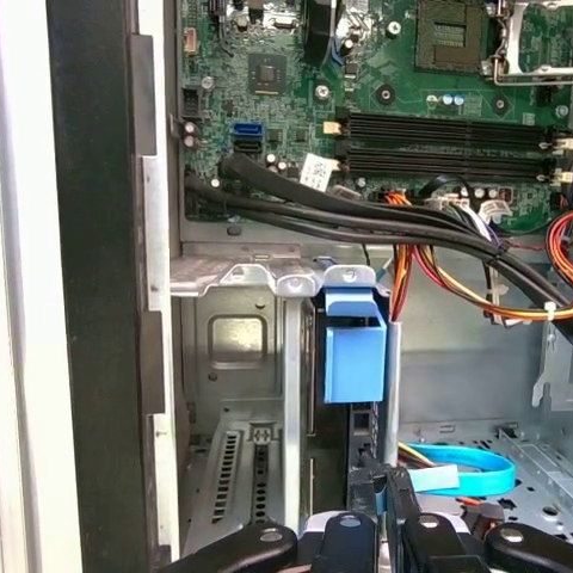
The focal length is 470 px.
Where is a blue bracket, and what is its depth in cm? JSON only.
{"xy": [355, 355], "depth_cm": 16.3}
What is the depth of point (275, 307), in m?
0.311
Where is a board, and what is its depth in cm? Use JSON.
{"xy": [220, 66], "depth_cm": 27.0}
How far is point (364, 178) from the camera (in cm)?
28.5
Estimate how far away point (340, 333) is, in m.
0.161
